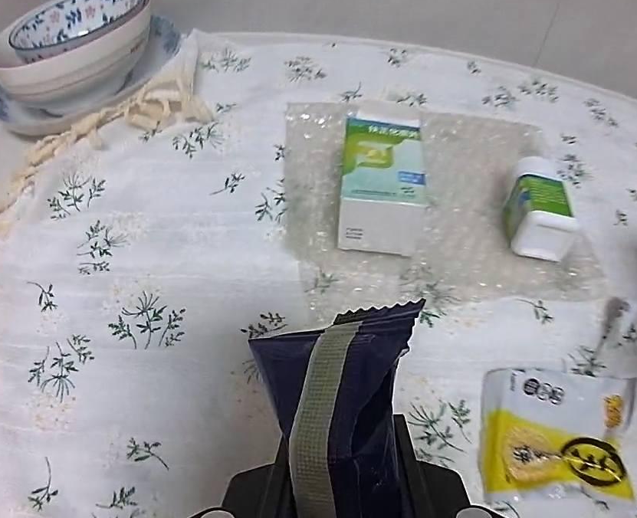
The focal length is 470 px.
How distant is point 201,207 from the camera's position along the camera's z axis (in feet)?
1.04

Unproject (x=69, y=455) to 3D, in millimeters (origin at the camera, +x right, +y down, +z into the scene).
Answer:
(-137, 101, 214)

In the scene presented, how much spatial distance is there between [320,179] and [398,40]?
236 mm

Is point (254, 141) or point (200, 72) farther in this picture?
point (200, 72)

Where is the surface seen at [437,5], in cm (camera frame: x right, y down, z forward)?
(11.6, -26.3, 42.4)

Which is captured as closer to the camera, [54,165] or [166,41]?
[54,165]

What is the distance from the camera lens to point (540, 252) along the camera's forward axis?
0.29 m

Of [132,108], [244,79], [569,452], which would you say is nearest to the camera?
[569,452]

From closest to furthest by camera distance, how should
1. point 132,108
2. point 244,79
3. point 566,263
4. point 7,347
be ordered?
point 7,347
point 566,263
point 132,108
point 244,79

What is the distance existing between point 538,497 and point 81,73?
425 mm

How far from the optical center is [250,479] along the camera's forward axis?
0.09m

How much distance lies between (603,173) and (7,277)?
490 mm

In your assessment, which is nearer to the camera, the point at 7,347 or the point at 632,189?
the point at 7,347

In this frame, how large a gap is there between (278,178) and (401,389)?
17.2 cm

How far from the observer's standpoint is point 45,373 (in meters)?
0.24

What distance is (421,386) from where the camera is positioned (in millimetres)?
249

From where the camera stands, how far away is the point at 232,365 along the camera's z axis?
25.1 centimetres

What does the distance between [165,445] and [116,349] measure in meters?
0.07

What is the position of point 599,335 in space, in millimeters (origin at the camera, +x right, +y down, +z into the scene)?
(189, 46, 275)

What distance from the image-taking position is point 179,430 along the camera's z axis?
0.748 ft

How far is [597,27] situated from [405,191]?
37.1 centimetres

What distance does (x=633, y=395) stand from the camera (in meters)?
0.25

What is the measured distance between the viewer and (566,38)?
0.43 metres
